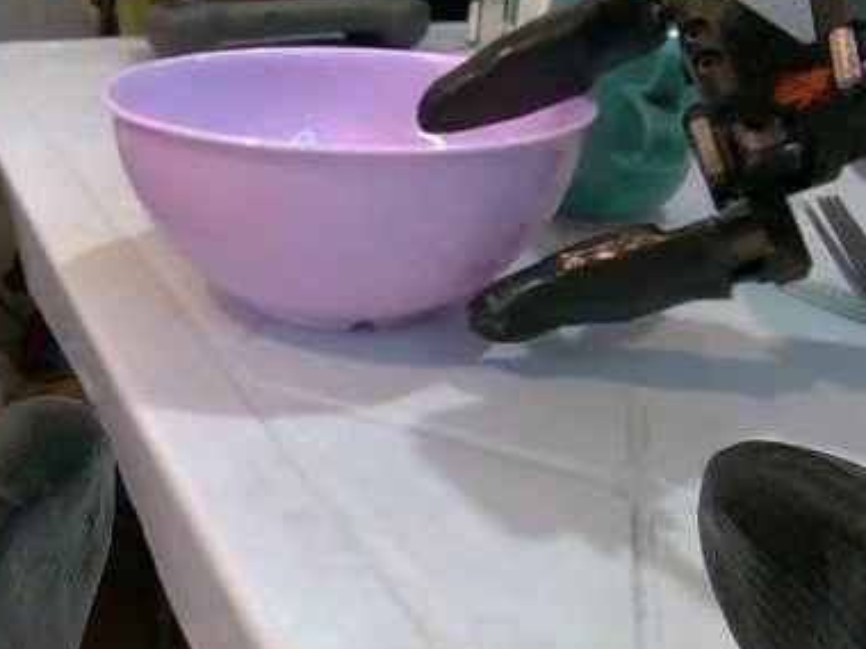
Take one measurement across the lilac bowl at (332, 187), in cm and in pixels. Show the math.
Physical span ≈ 12.1 cm
Opposite edges: (135, 187), (566, 187)
Span in pixels = 566 - 135 = 431 px
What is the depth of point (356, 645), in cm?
17.3
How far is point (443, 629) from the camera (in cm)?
17.7
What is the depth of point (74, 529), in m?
0.087
